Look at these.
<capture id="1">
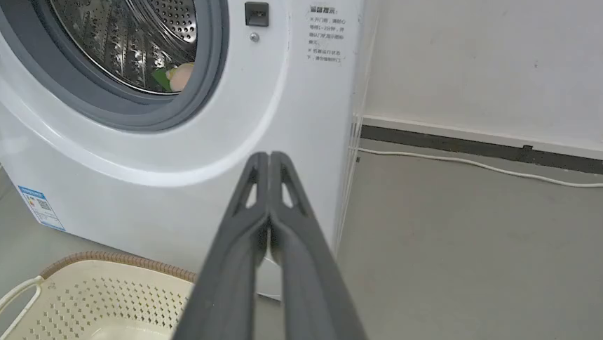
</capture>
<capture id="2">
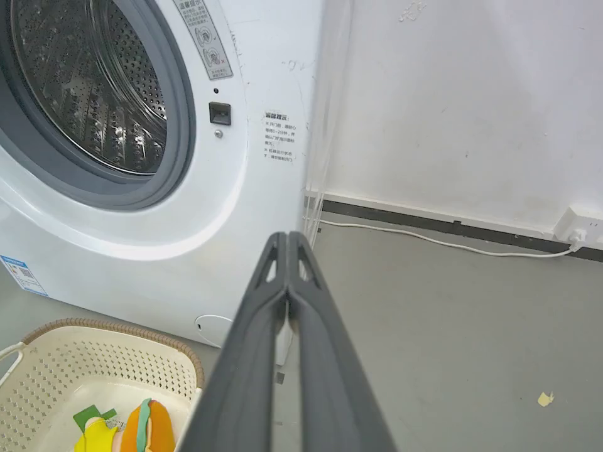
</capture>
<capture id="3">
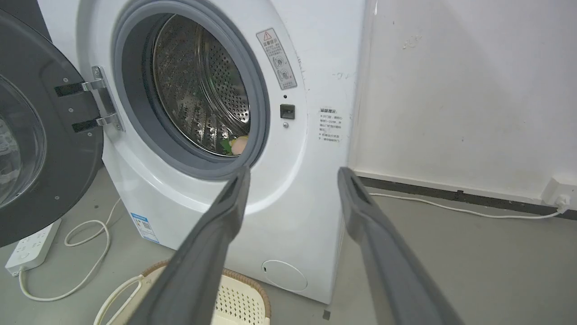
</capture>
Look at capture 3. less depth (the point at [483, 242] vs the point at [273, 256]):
The point at [273, 256].
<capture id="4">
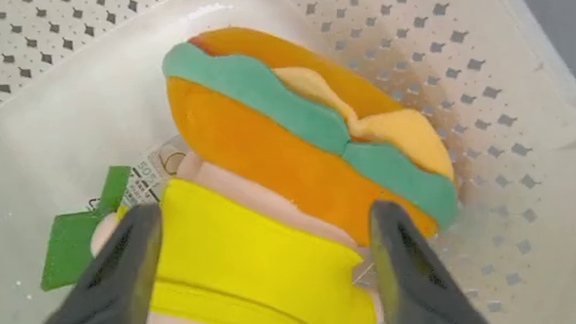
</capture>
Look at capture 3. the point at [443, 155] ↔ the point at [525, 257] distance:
38.1 cm.
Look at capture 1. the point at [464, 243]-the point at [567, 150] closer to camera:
The point at [464, 243].
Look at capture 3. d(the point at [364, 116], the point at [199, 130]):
56.1 cm.
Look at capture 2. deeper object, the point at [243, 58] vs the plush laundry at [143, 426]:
The plush laundry at [143, 426].
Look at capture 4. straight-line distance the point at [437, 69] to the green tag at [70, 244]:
18.2 cm.
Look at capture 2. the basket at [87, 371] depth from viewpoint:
52.5 cm.
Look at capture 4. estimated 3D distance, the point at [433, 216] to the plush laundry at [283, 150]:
7.0 cm.
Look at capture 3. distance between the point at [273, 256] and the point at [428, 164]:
66.4 cm.
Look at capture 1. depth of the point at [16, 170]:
56.5 cm.
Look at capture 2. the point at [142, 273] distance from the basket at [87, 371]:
23.2 cm.
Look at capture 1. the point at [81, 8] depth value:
49.8 cm.
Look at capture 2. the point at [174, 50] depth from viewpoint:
28.5 cm.
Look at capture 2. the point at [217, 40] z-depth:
27.0 cm.
